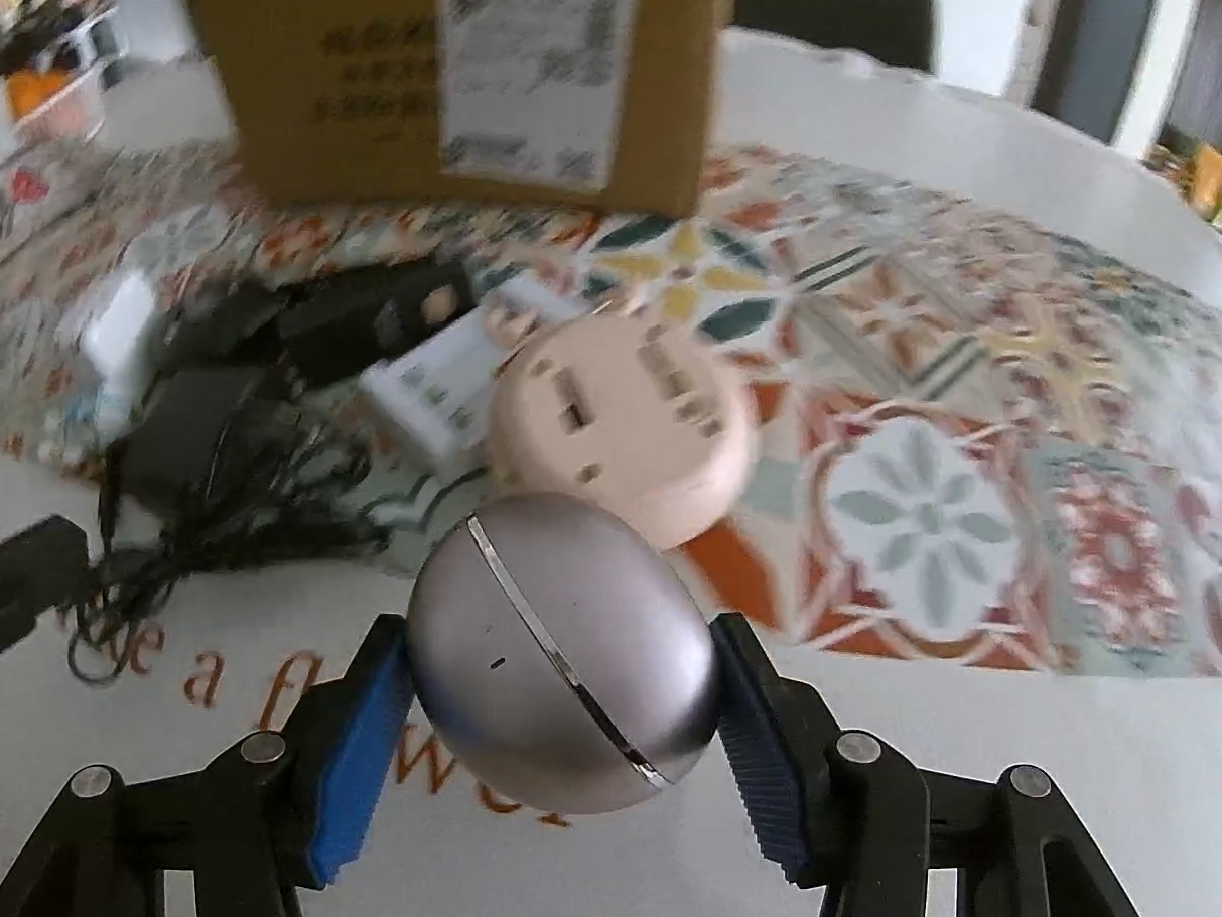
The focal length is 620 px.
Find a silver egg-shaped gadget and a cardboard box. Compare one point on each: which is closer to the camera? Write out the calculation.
Silver egg-shaped gadget: pixel (563, 666), depth ≈ 9.5 cm
Cardboard box: pixel (317, 21), depth ≈ 20.3 cm
Comparison: 9.5 < 20.3
Closer to the camera: silver egg-shaped gadget
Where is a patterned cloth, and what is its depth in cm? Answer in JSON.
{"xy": [1029, 457], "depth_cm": 18.7}
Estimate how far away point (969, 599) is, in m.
0.158
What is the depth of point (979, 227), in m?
0.281
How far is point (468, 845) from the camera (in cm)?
12.8
